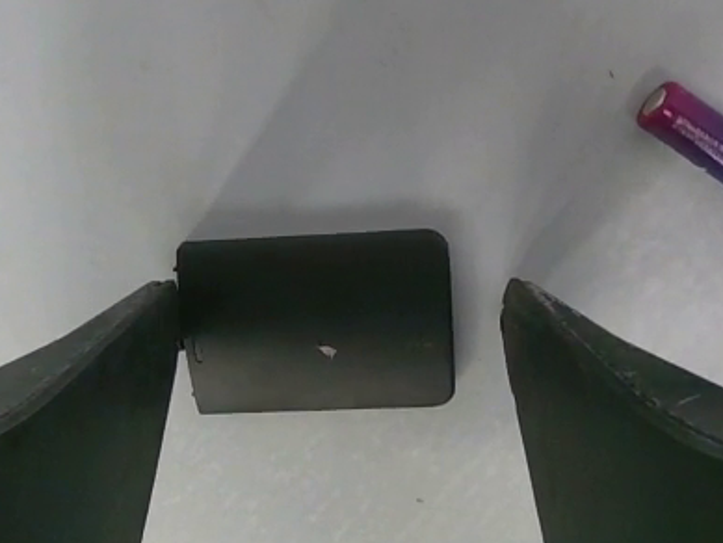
**how far past the point at (549, 463) is the point at (320, 391), depth-wise
I need it in m.**
Approx. 0.034 m

**how far past the point at (17, 540) is the point at (415, 38), depth-wise
I need it in m.**
Approx. 0.058 m

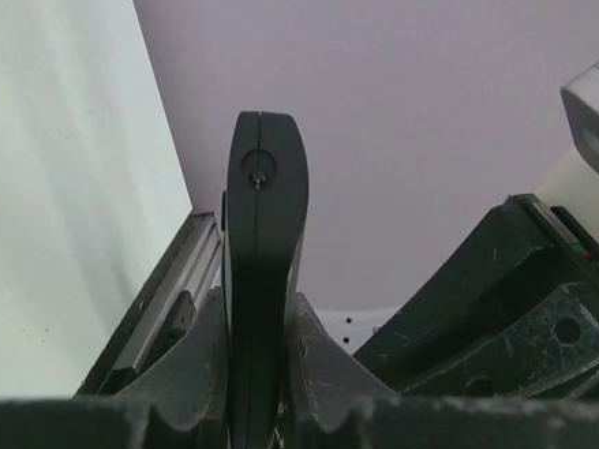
**how far past the point at (194, 21) is the point at (191, 204), depth-wise
I need it in m.**
Approx. 0.105 m

**how far past the point at (26, 107) is the point at (486, 149), depth-wise
I need it in m.**
Approx. 0.371 m

